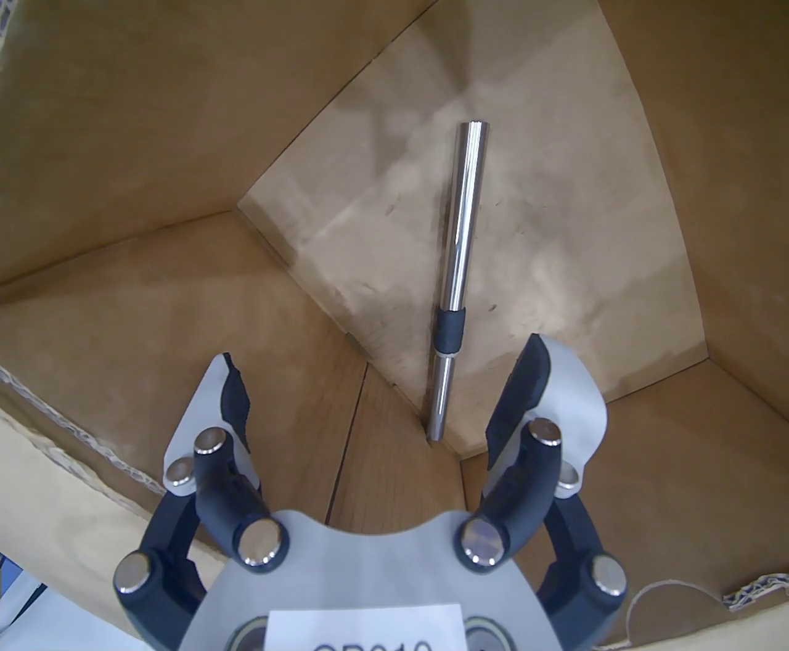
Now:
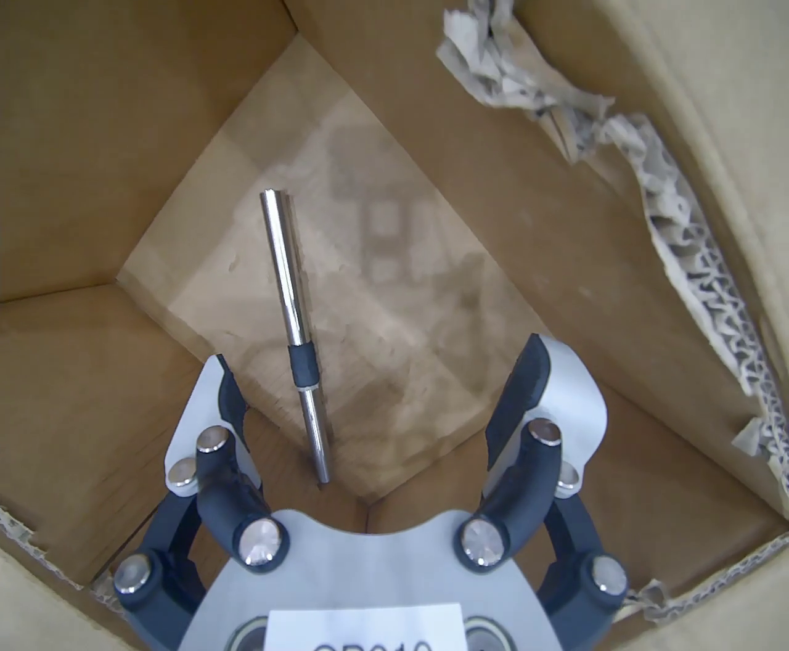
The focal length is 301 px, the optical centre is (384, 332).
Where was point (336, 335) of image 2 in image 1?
[487, 303]
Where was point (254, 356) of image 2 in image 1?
[388, 313]
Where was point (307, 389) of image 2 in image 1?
[448, 356]
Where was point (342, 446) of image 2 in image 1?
[457, 408]
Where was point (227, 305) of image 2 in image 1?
[372, 253]
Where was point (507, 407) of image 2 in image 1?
on the gripper
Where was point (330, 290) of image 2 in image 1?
[497, 254]
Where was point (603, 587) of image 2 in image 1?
on the gripper
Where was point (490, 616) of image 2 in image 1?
on the gripper
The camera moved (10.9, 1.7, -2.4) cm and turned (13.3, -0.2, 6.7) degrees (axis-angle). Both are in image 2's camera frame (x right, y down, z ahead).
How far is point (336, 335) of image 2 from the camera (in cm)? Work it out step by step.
Same point in image 1: (487, 303)
Lens distortion: small
Corrected for the turn = (487, 303) rotated by (-13.3, 0.2, -6.7) degrees = (488, 361)
Parallax in x = 488 - 336 = 152 px
Pixels from centre = 488 - 384 = 104 px
Depth = (focal length * move right - pixels from centre * move ahead) / parallax = (301 * 10.9 - 104 * (-2.4)) / 152 = (3280.9 - (-249.6)) / 152 = 3530.5 / 152 = 23.2 cm
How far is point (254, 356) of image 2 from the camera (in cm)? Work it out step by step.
Same point in image 1: (388, 313)
Lens distortion: small
Corrected for the turn = (388, 313) rotated by (-13.3, 0.2, -6.7) degrees = (391, 383)
Parallax in x = 391 - 254 = 137 px
Pixels from centre = 391 - 384 = 7 px
Depth = (focal length * move right - pixels from centre * move ahead) / parallax = (301 * 10.9 - 7 * (-2.4)) / 137 = (3280.9 - (-16.8)) / 137 = 3297.7 / 137 = 24.1 cm
